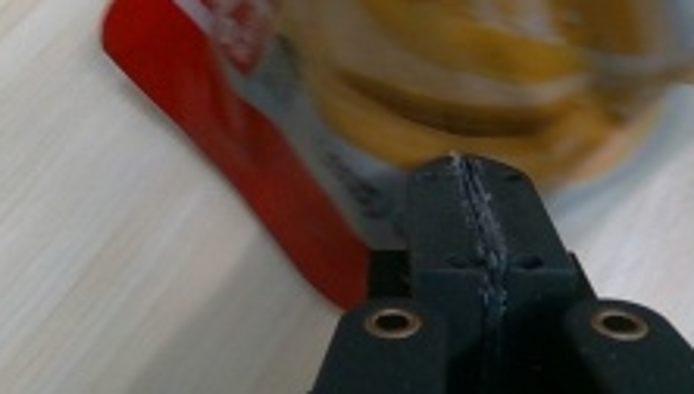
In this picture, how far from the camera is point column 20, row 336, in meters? 0.128 m.
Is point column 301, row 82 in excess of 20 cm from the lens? No.
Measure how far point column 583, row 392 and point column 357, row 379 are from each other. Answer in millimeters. 22 mm.
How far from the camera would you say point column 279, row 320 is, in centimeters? 13.5 cm.
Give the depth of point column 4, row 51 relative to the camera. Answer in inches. 5.7 in.
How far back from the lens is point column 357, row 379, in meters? 0.063 m.
